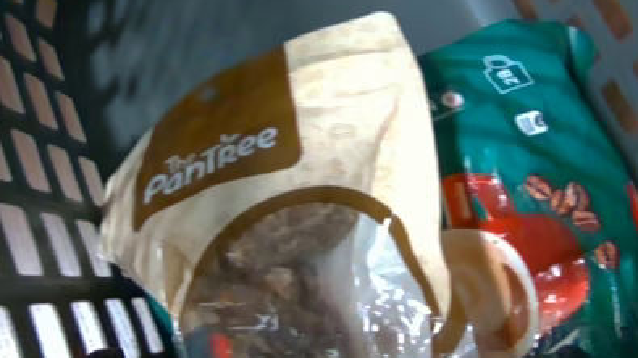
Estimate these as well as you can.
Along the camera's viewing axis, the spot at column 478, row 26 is 290 millimeters out.
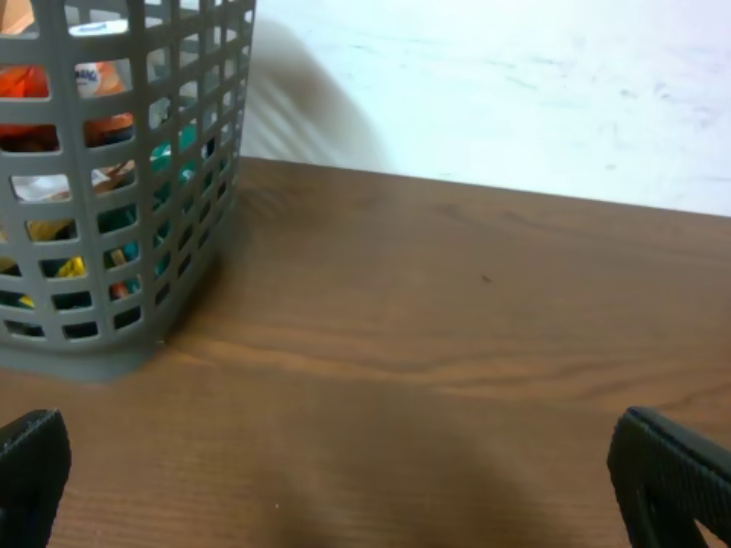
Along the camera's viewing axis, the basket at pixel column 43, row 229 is 230 millimeters out.
